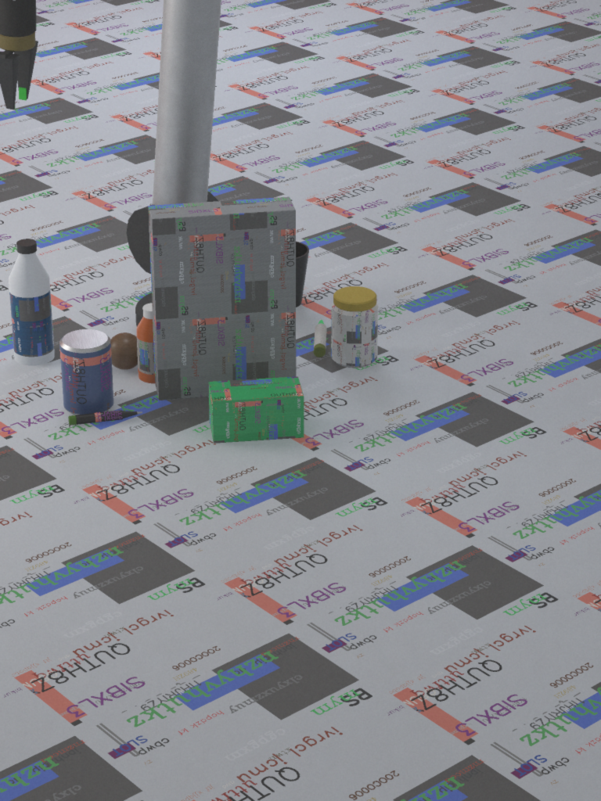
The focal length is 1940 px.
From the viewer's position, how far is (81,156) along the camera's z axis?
381.5cm

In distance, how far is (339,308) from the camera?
294.2 cm

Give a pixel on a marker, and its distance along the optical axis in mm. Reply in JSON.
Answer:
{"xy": [320, 339], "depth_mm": 3022}

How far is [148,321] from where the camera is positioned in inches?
113.99

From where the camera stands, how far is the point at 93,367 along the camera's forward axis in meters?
2.796

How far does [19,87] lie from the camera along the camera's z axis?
3.230 meters

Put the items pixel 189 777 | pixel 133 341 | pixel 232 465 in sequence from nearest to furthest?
pixel 189 777
pixel 232 465
pixel 133 341

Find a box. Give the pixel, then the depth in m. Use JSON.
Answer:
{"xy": [222, 293], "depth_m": 2.817}

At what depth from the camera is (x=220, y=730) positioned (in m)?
2.164

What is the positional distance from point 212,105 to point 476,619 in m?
0.967

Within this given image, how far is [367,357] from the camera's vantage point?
296.8cm

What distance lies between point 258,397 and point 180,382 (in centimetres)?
17.9

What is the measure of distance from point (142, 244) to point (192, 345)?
0.253 meters

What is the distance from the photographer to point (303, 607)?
238.5 centimetres

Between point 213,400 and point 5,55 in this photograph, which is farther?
point 5,55

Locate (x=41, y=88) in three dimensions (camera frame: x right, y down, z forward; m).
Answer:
(-0.559, -0.676, 4.194)

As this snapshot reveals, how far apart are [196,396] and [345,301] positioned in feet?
0.882

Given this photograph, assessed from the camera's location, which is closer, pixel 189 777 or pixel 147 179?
pixel 189 777

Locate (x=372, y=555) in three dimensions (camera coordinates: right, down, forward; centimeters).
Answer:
(9.2, 20.0, 249.2)
